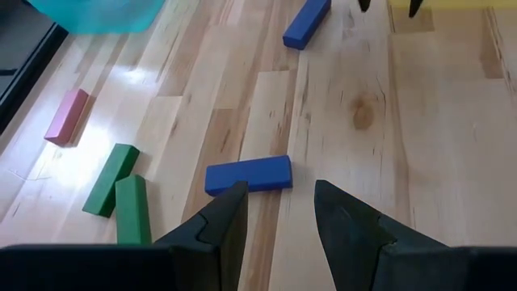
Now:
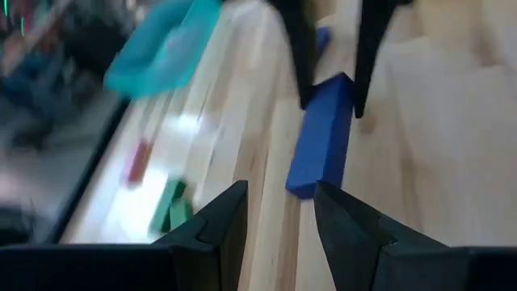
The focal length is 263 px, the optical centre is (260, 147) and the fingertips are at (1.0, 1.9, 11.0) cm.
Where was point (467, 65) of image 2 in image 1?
[472, 72]
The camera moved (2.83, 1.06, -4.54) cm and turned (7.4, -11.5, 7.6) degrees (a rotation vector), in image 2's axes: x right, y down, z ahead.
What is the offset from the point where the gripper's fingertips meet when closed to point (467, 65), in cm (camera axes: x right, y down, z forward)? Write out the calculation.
In image 1: (472, 72)
Lens distortion: small
With the camera's turn undone = (472, 72) rotated by (-7.4, 11.5, -7.6) degrees = (553, 61)
Disparity in x = 553 - 467 = 86 px
Pixels from centre = 553 - 260 = 293 px
Depth = (focal length * move right - pixels from centre * move ahead) / disparity = (263 * 2.83 - 293 * (-4.54)) / 86 = (744.29 - (-1330.22)) / 86 = 2074.51 / 86 = 24.1 cm
Right of the camera ~ 19.3 cm
Down from the camera ~ -7.6 cm
From the fingertips = (right, down, depth) - fingertips = (19.3, -7.6, 24.1) - (1.0, 1.9, 11.0) = (18.3, -9.5, 13.1) cm
Between the fingers? no
